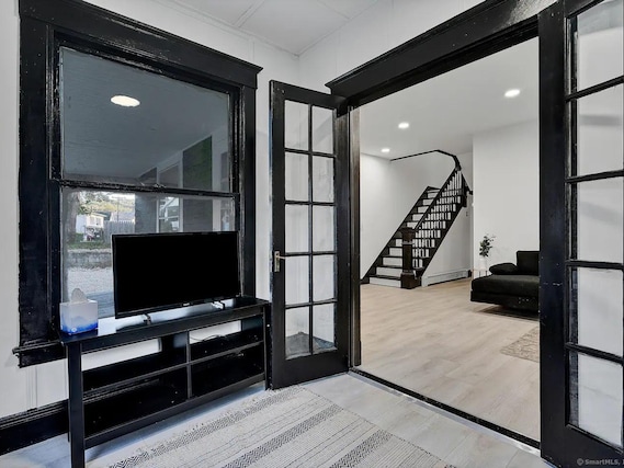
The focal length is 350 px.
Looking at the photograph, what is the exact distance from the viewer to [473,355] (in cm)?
321

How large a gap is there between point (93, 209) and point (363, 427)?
2115 millimetres

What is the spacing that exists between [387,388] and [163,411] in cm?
152

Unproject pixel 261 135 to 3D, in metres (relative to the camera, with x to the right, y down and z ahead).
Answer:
(-0.42, -0.83, 2.91)

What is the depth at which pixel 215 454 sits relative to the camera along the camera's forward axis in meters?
1.81

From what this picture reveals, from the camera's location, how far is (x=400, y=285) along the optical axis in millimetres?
6915

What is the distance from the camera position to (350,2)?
253cm

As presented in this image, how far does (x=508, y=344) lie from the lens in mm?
3503

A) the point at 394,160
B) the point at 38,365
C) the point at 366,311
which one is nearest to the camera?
the point at 38,365

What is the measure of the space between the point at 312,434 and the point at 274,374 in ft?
1.98

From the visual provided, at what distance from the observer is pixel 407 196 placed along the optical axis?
868cm

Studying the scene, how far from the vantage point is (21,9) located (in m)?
1.89

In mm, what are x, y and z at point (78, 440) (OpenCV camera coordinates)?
(-1145, 1010, 1697)

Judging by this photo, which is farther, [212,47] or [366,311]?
[366,311]

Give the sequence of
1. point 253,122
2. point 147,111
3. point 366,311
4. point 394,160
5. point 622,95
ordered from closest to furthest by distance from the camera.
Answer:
1. point 622,95
2. point 147,111
3. point 253,122
4. point 366,311
5. point 394,160

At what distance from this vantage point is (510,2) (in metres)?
1.88

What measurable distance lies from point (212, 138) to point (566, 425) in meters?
2.79

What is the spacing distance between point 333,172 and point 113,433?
2207mm

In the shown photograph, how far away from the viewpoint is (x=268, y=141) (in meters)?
2.81

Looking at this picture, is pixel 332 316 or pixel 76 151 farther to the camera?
pixel 332 316

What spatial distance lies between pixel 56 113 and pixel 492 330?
4.45 metres

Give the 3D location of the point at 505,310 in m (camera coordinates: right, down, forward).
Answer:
(2.73, 1.09, 4.97)

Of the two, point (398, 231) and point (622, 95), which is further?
point (398, 231)
